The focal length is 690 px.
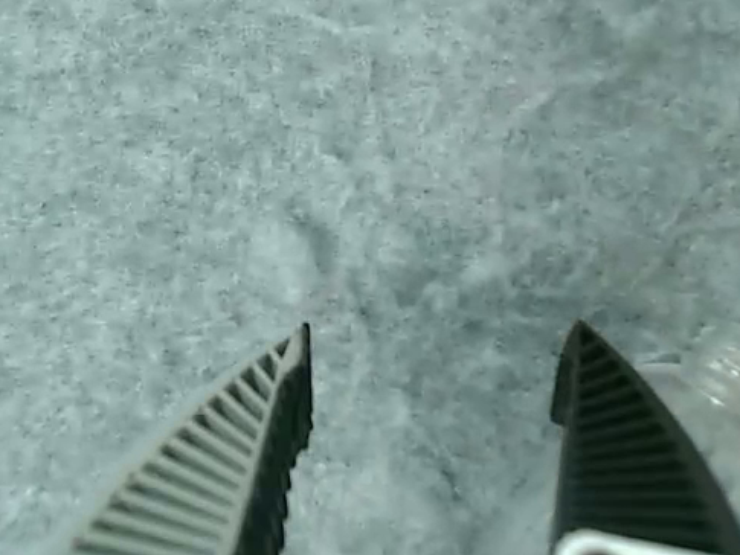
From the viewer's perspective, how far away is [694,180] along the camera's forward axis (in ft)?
0.568

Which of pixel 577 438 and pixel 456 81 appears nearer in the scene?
pixel 577 438

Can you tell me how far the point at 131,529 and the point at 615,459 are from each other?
0.210 ft

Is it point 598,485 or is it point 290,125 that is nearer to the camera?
point 598,485

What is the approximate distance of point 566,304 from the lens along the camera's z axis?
171 millimetres

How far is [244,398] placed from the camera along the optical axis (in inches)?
4.32

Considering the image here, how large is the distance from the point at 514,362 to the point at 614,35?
8.8cm

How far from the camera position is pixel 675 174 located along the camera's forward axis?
17.3 centimetres

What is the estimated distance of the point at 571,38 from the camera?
0.578 feet

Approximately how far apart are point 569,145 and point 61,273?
13.1 centimetres

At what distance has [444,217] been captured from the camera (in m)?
0.172

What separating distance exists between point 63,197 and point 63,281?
2.1 cm

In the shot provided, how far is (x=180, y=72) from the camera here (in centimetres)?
17.5

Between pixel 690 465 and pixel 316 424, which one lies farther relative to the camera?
pixel 316 424

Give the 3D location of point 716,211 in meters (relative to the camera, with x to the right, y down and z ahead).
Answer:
(0.088, -0.017, 0.173)

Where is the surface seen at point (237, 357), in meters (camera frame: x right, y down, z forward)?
(-0.033, 0.020, 0.170)

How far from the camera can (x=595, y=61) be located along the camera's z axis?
6.91 inches

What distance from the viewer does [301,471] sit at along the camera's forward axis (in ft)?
0.551

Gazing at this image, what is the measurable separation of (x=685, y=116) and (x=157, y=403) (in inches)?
5.94

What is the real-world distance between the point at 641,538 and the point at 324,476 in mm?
99

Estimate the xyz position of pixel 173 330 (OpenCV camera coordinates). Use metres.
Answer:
(-0.049, 0.013, 0.171)
